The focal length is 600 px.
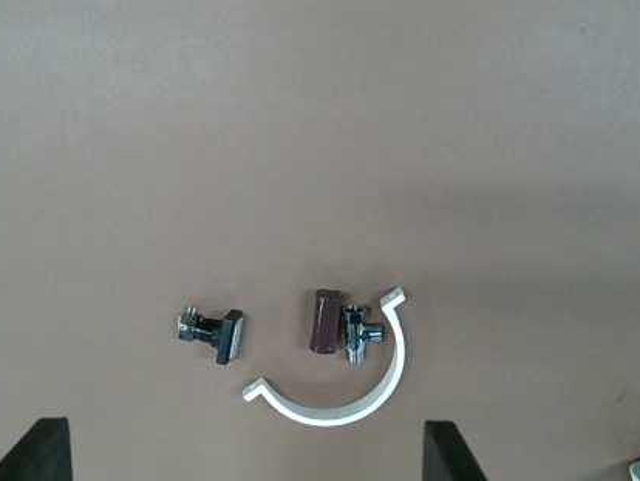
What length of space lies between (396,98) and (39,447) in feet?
1.678

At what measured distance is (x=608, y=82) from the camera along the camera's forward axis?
59.2cm

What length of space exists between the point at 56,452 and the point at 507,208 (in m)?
0.544

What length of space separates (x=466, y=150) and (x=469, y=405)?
27.4cm

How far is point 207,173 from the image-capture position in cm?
59.5

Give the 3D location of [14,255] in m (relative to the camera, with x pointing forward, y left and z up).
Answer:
(0.605, 0.318, -0.016)

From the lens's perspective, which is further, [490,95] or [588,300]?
[588,300]

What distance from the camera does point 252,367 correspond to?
0.641 metres

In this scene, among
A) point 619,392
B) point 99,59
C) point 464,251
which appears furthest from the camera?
point 619,392

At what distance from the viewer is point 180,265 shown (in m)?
0.614

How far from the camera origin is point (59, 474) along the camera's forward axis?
0.467 ft

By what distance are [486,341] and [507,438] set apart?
11.7 cm

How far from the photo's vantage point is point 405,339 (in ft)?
2.102

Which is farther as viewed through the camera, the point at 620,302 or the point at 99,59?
the point at 620,302

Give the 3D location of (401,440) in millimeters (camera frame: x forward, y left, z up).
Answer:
(666, -88, -218)

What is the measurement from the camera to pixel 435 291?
0.631 meters

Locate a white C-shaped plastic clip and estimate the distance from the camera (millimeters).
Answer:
(345, 413), 644 millimeters

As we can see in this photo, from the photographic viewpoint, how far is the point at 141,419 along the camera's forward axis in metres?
0.649
